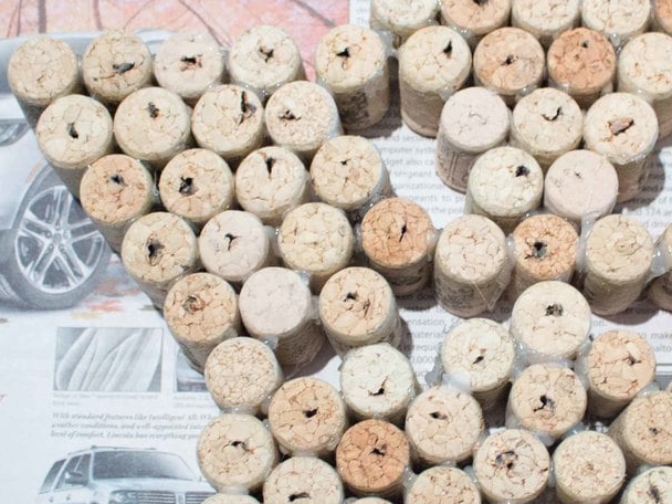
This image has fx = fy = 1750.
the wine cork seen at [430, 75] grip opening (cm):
2.1
